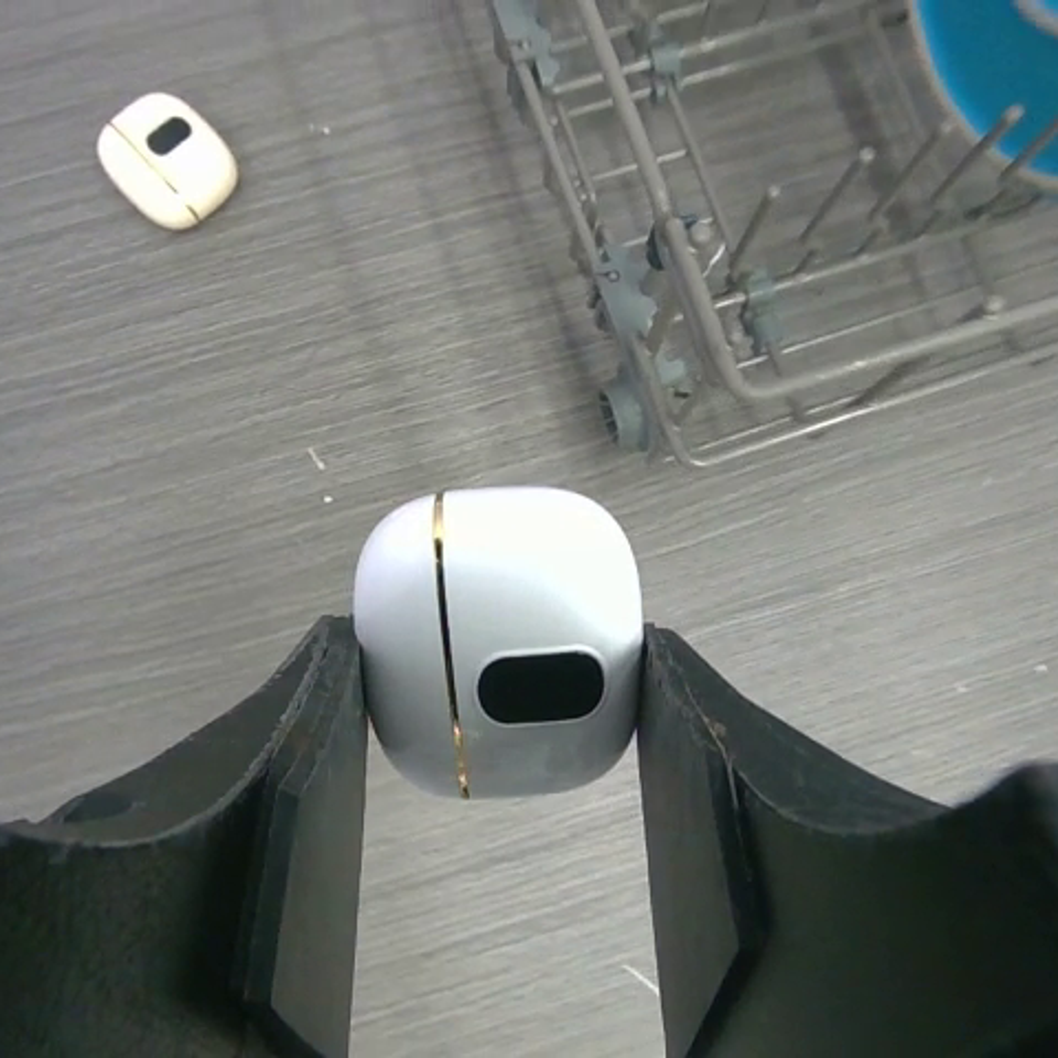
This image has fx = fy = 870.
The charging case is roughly 4.2 centimeters across.
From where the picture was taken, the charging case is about 12.3 centimeters away.
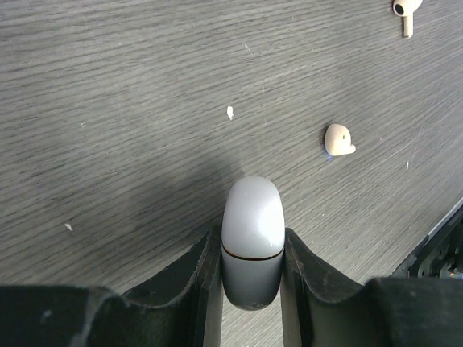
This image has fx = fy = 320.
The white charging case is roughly 2.2 centimeters across.
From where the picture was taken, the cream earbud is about 18.1 centimeters away.
